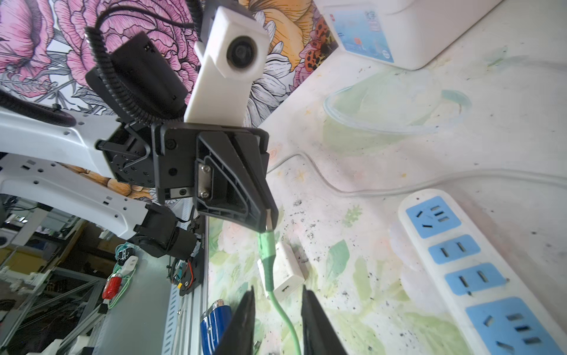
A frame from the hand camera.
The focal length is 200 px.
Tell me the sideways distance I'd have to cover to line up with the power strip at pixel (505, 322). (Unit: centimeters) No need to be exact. Right by 17 centimeters
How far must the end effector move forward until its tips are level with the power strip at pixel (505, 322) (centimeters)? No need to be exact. 3 centimeters
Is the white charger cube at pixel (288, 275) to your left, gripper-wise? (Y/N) N
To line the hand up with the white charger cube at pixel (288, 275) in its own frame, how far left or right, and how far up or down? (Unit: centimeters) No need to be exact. Right by 1 centimeter, then down by 14 centimeters
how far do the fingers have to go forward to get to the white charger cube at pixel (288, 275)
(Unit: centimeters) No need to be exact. 13 centimeters
